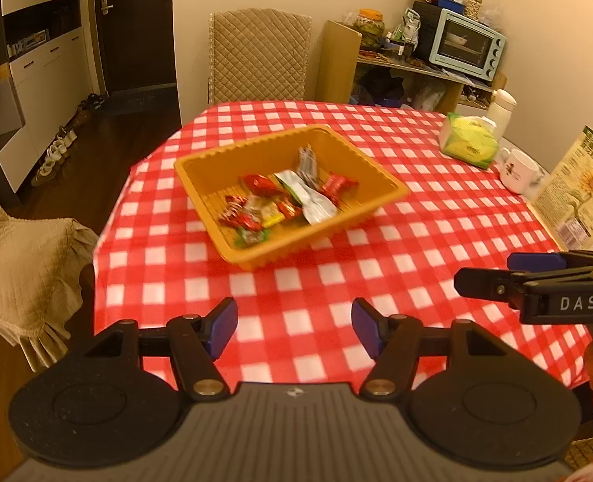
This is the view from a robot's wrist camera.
Question: Estimate depth: the spot at pixel column 262, row 61.
Answer: I'd estimate 108.3 centimetres.

Question: nearer the camera? the white mug or the spot at pixel column 204, row 89
Answer: The white mug.

Question: Point to a toaster oven.
Answer: column 464, row 50

